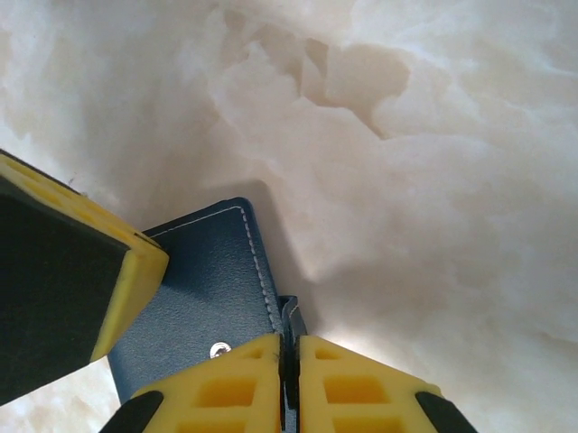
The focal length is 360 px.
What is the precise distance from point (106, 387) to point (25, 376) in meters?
0.089

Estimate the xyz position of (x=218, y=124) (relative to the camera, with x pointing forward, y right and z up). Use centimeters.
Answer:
(14.1, -2.8, 3.8)

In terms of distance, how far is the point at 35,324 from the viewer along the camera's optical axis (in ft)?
0.270

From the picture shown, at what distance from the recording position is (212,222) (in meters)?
0.129

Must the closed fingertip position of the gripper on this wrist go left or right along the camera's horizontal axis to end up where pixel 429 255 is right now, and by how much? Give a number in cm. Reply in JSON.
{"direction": "right", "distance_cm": 4.7}

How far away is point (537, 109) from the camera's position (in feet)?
0.357

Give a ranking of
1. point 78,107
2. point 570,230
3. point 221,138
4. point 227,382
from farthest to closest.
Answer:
1. point 78,107
2. point 221,138
3. point 570,230
4. point 227,382

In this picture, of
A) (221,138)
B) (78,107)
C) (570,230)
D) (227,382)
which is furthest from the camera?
(78,107)

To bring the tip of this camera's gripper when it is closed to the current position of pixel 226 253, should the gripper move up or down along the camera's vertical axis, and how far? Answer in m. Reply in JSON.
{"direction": "up", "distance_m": 0.024}

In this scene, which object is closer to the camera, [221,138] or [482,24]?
[482,24]

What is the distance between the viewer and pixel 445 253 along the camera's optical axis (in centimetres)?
11.8

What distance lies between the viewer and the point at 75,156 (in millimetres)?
163

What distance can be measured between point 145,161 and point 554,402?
0.171m

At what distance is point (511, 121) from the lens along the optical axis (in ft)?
0.364

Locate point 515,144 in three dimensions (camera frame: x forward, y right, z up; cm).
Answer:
(11.1, 7.1, 2.4)

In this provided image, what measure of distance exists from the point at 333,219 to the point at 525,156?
0.064 meters

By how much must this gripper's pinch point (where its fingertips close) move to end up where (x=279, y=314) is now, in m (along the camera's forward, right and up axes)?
(0.028, -0.004, 0.003)

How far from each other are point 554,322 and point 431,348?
38mm

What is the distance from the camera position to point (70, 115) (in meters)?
0.163

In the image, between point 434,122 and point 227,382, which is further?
point 434,122

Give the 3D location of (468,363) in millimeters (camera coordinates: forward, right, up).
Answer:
(117, 60, -48)

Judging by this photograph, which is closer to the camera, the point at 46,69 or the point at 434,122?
the point at 434,122

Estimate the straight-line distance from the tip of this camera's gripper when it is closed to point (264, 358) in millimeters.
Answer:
19

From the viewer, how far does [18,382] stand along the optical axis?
0.085 m

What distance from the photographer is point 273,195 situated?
135 millimetres

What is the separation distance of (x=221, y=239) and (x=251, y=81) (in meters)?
0.062
